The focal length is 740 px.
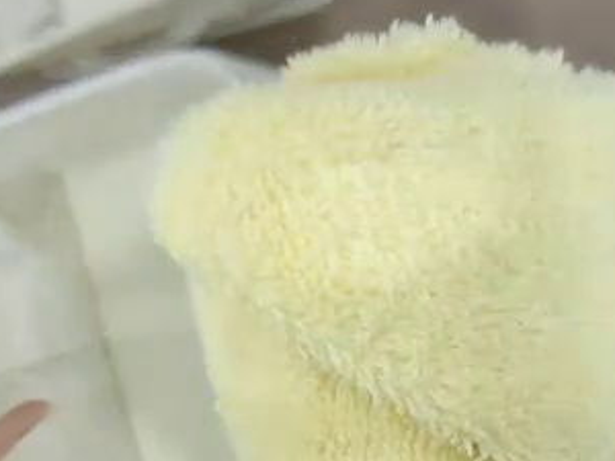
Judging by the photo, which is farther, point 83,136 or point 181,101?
point 83,136

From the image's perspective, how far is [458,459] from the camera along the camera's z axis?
9.3 centimetres

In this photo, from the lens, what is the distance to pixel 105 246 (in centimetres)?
47.9

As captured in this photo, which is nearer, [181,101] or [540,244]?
[540,244]

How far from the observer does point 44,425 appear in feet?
1.388

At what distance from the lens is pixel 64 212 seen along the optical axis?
18.58 inches

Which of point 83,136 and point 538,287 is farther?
point 83,136

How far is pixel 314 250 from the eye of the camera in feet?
0.285

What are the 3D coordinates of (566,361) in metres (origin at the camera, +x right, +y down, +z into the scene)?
(0.033, 0.017, 0.090)

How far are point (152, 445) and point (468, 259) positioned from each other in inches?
17.62

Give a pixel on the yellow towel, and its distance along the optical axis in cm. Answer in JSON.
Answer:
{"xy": [417, 320], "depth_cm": 8.7}

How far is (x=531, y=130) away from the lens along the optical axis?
0.279 feet

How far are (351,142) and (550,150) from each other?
24 millimetres

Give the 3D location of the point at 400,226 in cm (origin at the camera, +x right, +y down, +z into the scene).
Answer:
(1.1, -0.1, 8.5)

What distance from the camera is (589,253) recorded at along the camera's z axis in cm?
8.7

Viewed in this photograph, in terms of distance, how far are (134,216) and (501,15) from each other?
10.02 inches

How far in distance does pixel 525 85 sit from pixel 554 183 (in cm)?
1.3

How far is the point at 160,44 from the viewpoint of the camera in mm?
406
